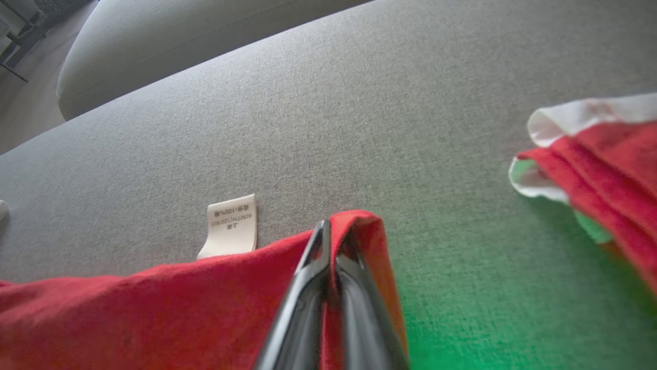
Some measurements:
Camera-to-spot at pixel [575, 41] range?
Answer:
13.5 cm
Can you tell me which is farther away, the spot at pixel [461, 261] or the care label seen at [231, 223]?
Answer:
The care label seen at [231, 223]
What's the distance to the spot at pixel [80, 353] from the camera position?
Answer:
10.8 cm
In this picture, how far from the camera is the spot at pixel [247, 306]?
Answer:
10.3 cm
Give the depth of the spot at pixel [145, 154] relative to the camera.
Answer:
18.6 cm
